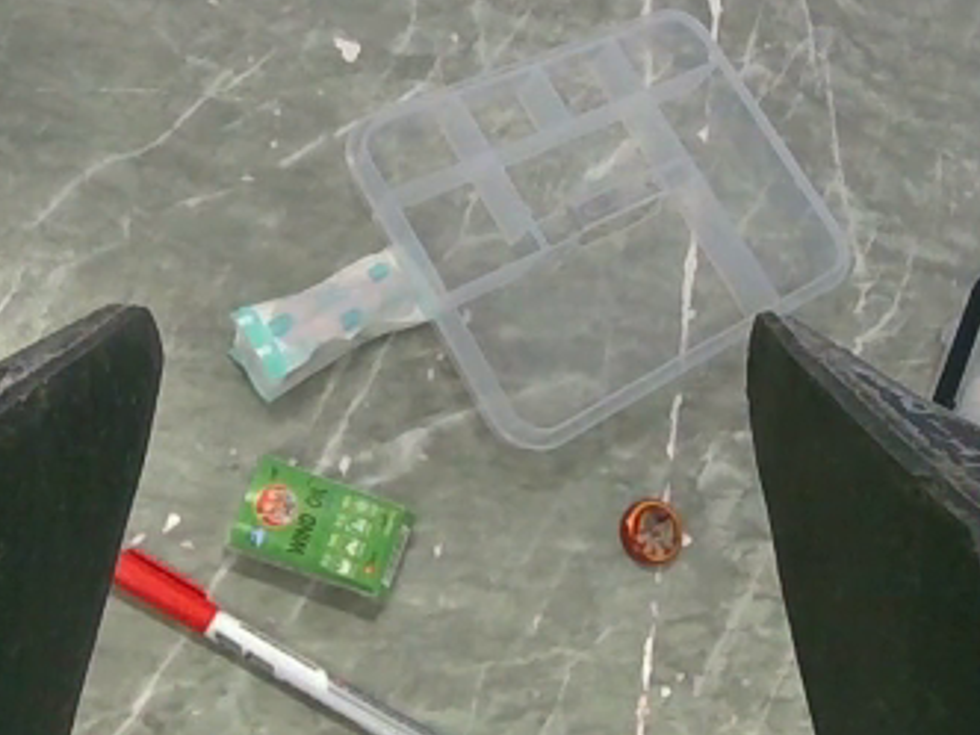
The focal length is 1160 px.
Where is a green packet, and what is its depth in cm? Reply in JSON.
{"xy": [305, 520], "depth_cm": 41.1}
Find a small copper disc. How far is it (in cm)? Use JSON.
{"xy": [653, 526], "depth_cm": 47.2}
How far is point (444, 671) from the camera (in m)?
0.426
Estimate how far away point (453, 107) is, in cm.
53.2
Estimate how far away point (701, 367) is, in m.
0.517
